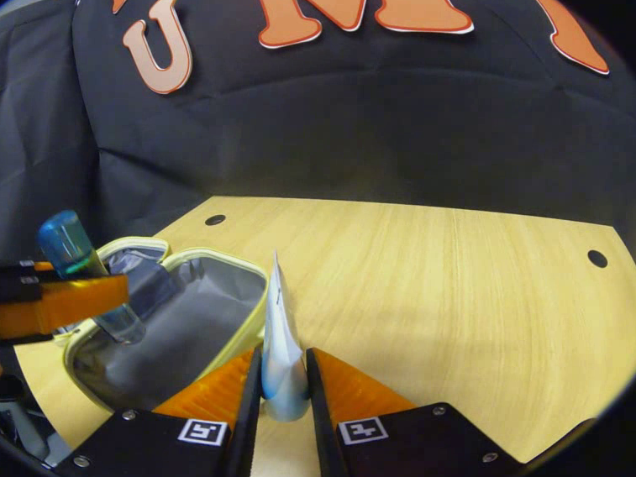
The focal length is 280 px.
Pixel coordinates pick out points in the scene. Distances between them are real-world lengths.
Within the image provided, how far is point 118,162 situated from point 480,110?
101.6 centimetres

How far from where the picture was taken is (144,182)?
735mm

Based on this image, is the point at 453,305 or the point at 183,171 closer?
the point at 453,305

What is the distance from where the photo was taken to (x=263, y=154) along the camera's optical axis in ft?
1.785

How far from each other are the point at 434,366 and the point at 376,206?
1.308 feet

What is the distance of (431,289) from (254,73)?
508 millimetres

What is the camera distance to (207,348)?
30.9 centimetres

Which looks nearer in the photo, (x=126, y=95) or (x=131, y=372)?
(x=131, y=372)

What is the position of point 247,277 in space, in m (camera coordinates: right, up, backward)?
(-0.098, -0.063, -0.364)

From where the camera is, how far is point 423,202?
1.647 feet

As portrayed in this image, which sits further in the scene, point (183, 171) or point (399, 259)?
point (183, 171)

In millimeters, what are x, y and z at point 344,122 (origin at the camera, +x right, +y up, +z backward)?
(53, 229, -430)

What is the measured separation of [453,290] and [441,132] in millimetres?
278

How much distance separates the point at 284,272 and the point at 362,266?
0.126 m

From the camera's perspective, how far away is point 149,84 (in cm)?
46.5

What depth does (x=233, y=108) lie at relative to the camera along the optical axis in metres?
0.474

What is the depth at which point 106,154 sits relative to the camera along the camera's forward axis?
0.682m

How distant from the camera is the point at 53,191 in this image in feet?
1.740

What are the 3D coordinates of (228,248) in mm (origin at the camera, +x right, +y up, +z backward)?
(-177, -23, -517)

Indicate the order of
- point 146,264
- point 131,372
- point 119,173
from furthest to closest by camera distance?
point 119,173, point 146,264, point 131,372

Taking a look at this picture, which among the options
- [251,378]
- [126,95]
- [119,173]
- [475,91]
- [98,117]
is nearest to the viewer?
[251,378]

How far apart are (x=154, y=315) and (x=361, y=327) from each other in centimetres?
31.9

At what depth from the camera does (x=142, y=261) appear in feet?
1.486
